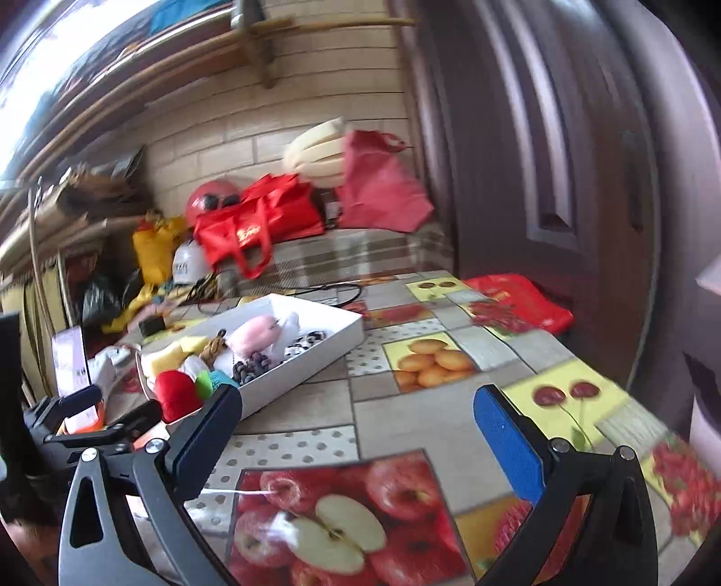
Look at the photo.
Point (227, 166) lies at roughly 99.6 cm from the camera.
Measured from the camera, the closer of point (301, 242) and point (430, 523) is point (430, 523).
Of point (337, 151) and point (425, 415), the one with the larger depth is point (337, 151).
